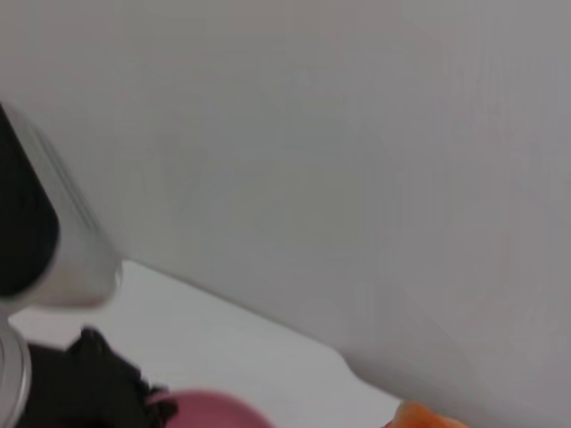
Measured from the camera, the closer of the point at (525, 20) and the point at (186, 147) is the point at (525, 20).
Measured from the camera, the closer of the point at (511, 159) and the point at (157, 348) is the point at (511, 159).
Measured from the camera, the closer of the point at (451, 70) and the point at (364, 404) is the point at (451, 70).
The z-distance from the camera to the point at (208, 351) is 58.3 cm.
